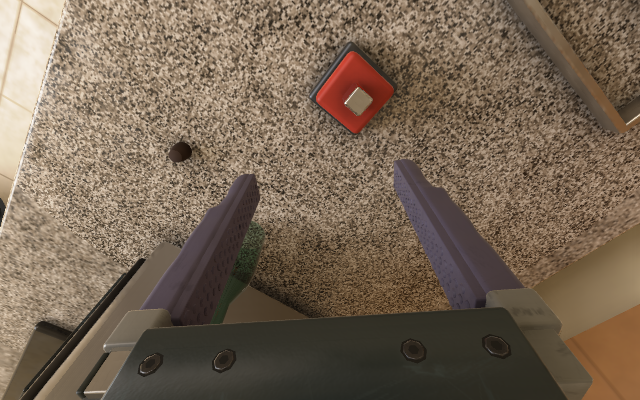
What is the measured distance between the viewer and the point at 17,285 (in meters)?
0.614

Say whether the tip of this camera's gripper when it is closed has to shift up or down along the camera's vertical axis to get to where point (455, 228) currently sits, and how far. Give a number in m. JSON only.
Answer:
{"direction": "down", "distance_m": 0.022}

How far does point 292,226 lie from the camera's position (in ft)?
1.728

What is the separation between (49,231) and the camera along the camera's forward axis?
540 millimetres

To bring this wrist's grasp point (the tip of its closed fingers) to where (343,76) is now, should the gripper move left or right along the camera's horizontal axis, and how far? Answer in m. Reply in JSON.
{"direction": "right", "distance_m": 0.026}

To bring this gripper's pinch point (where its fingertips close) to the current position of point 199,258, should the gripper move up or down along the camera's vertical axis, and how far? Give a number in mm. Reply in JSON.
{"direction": "down", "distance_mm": 33}

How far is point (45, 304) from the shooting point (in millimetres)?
643

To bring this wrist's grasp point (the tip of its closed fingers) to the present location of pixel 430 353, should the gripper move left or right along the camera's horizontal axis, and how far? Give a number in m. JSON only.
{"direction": "right", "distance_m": 0.018}

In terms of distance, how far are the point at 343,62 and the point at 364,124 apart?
8.1 centimetres

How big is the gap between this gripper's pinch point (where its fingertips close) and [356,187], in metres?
0.322

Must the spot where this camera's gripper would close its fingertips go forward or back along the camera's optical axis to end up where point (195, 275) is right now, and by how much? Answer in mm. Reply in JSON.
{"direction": "back", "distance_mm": 74}

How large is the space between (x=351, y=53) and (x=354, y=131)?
94 mm

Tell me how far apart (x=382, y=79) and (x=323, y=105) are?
0.080m

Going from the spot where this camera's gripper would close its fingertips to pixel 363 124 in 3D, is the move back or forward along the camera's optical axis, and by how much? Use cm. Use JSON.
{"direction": "forward", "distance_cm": 20.8}

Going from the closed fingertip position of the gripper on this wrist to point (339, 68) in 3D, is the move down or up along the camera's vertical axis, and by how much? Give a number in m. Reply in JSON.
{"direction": "up", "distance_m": 0.149}

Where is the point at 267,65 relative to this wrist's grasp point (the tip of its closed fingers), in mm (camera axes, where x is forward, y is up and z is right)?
(224, 176, -76)

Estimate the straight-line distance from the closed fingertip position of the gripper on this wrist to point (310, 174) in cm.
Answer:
30.8

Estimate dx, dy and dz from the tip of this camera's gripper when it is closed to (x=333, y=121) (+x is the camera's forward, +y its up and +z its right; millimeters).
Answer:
(261, 108, 18)

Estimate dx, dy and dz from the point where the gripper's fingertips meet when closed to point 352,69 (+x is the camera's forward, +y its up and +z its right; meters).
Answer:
(0.174, 0.147, 0.037)

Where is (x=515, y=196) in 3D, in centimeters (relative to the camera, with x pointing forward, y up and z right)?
(48.9, 0.6, 34.0)
